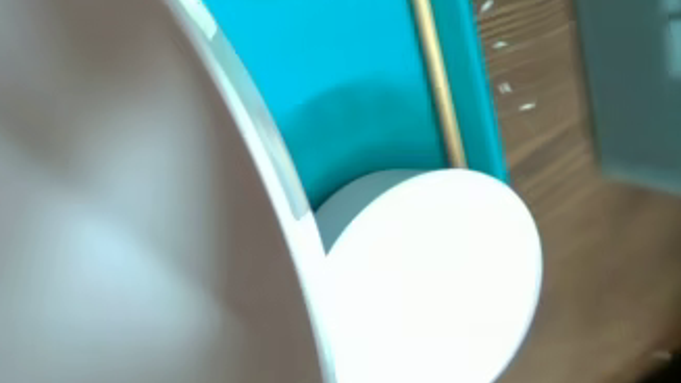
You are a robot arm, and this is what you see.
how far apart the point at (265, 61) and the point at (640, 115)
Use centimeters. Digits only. 19.5
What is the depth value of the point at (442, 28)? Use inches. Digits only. 12.0
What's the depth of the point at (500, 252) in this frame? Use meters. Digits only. 0.309
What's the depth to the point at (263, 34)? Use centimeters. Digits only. 27.4
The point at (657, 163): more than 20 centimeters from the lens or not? Yes
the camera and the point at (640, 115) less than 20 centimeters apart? No
